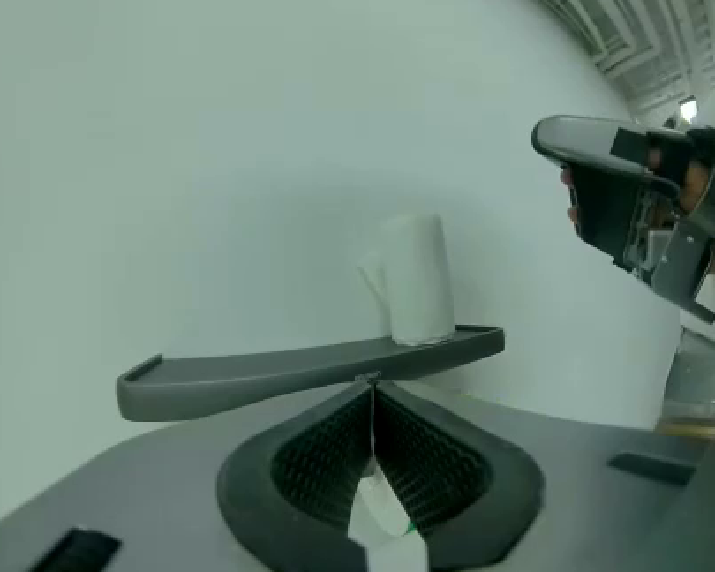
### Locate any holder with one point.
(279, 378)

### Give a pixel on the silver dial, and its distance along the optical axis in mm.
Not visible

